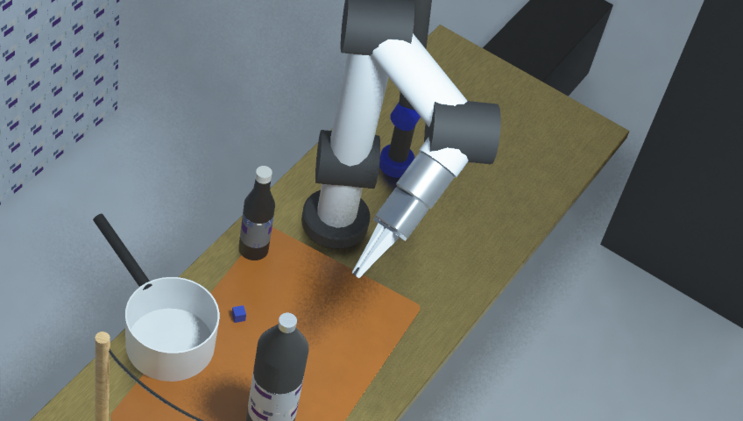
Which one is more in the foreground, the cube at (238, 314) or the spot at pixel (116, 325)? cube at (238, 314)
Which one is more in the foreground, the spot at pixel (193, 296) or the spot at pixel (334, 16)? spot at pixel (193, 296)
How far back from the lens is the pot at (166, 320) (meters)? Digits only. 2.73
